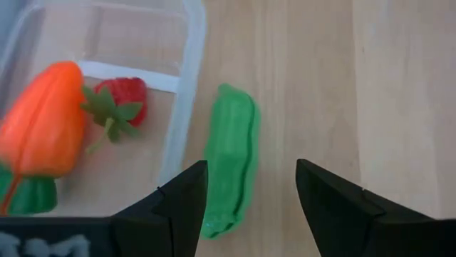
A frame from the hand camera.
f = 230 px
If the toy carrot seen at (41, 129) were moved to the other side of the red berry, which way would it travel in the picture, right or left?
Right.

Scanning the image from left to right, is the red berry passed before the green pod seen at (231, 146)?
Yes.

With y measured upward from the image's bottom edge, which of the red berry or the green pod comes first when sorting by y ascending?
The green pod.

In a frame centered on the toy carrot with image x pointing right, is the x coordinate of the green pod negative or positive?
Positive.

